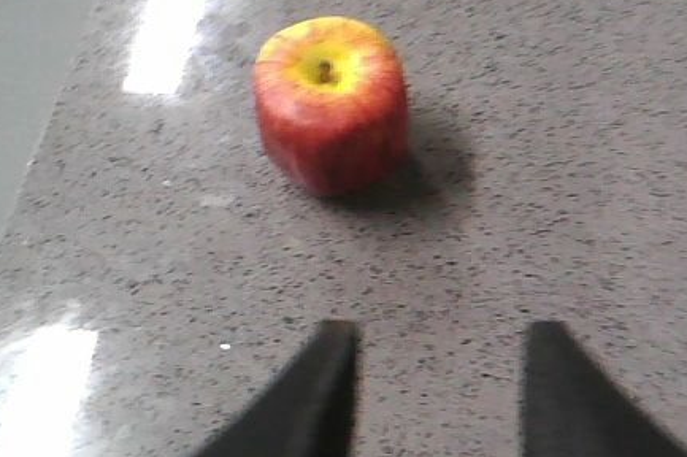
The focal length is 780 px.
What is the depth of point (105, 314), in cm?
32.0
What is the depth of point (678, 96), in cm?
39.8
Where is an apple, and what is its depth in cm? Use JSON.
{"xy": [327, 73], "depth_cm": 31.8}
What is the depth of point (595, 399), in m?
0.093
